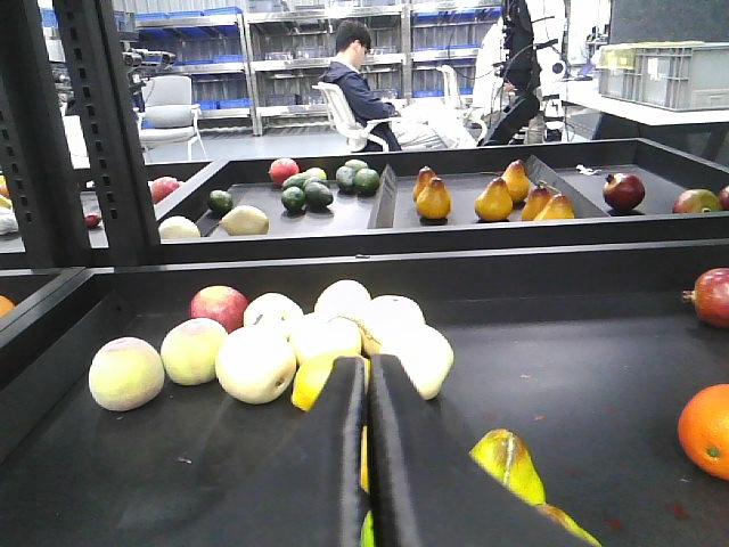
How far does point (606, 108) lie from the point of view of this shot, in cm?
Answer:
228.9 cm
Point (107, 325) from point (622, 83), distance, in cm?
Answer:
230.3 cm
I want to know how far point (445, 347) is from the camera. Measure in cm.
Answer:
59.5 cm
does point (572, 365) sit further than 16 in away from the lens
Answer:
yes
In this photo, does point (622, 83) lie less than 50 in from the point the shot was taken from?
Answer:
no
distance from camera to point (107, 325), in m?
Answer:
0.812 m
